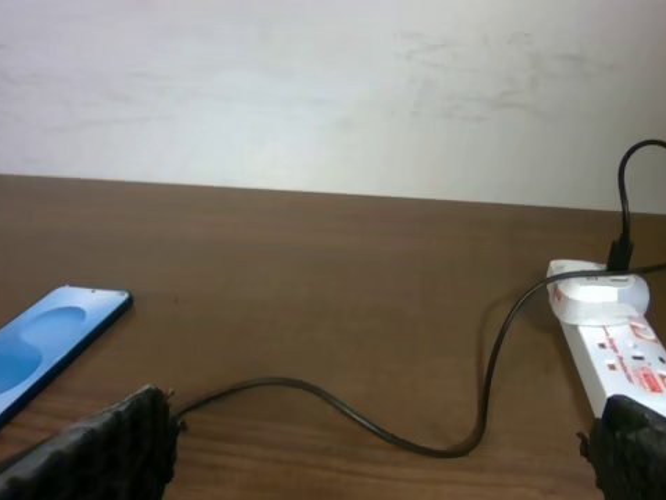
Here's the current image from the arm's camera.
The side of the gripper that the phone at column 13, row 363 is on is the left.
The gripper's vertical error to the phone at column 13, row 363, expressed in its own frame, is 5.3 in down.
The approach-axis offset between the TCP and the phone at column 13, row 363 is 7.1 in.
